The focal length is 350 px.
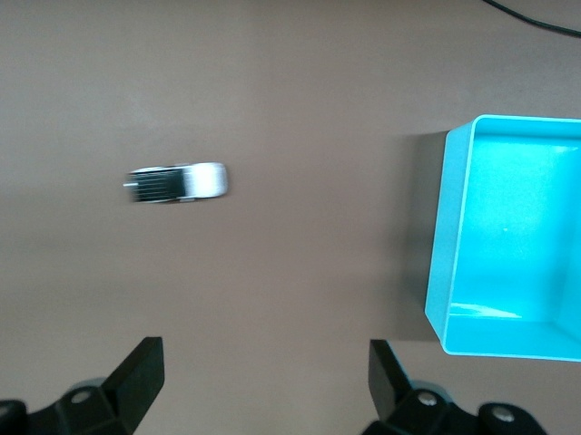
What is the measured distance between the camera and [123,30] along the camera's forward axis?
1.705 ft

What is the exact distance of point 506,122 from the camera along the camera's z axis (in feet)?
1.433

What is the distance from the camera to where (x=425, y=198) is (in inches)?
21.50

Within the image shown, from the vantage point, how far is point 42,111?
21.26 inches

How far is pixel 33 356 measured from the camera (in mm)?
603

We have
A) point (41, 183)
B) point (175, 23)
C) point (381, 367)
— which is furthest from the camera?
point (41, 183)

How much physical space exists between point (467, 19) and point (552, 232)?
13.70 inches

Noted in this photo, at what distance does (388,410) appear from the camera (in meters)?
0.116

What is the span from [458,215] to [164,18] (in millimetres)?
500

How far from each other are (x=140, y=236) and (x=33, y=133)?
0.751 feet

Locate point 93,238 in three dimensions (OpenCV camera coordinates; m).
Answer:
(-0.326, 0.032, 0.569)

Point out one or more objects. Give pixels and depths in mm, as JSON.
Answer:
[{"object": "bin", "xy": [438, 271], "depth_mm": 509}]

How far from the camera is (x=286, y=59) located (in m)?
0.521

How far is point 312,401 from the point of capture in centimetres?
60.2

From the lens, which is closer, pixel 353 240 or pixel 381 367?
pixel 381 367

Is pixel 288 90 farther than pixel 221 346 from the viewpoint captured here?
No

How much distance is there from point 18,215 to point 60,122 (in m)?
0.168

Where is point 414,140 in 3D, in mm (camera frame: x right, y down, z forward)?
(185, -119, 534)
